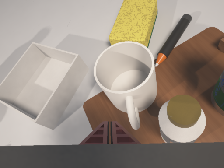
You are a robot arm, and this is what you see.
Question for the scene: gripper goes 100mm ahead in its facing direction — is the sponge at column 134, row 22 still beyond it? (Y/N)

Y

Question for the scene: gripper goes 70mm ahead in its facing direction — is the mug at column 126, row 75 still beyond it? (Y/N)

Y

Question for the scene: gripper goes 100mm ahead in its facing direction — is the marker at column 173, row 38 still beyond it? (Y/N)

Y

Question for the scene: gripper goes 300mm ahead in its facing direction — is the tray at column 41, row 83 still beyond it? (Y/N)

N

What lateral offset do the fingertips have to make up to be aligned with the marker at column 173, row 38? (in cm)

11cm to the right

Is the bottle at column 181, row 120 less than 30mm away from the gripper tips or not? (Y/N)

N

